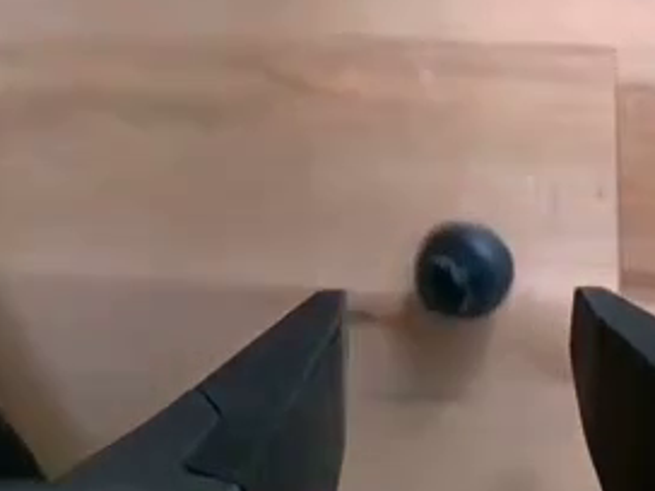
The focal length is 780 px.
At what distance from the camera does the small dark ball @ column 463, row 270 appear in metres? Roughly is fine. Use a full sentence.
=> In this image, the depth of the small dark ball @ column 463, row 270 is roughly 0.12 metres.
